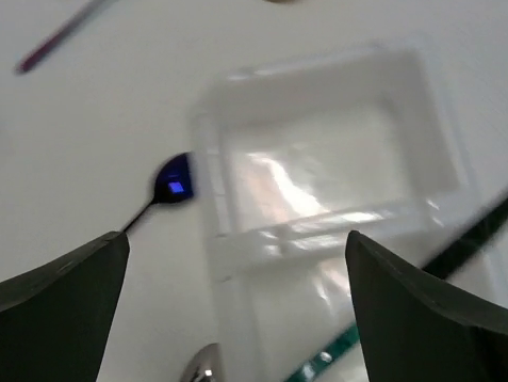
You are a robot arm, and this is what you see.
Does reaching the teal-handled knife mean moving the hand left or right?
right
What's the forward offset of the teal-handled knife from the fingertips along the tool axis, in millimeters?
about 60 mm
